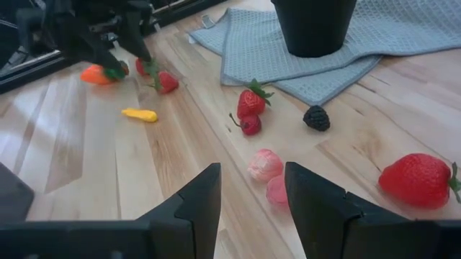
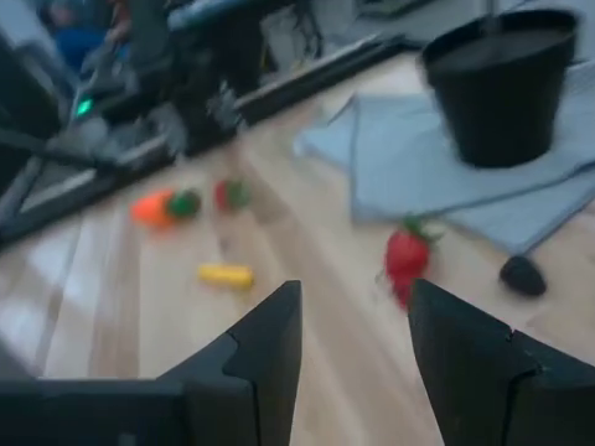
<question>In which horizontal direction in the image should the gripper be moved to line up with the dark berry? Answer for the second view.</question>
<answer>Right</answer>
